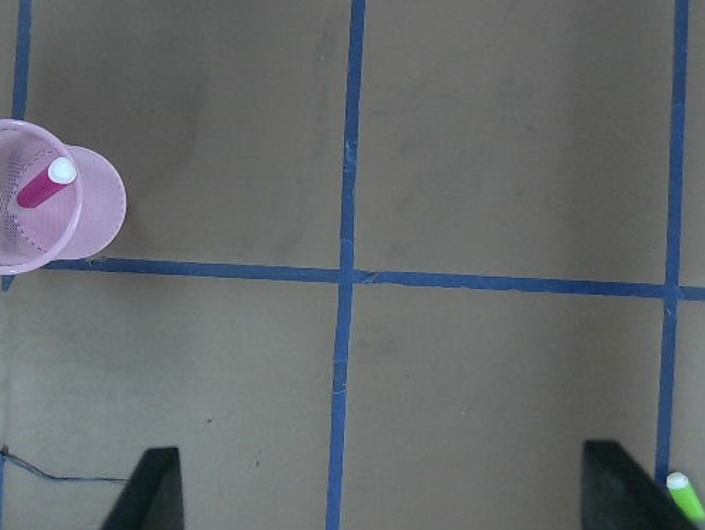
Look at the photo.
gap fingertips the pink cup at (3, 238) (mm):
368
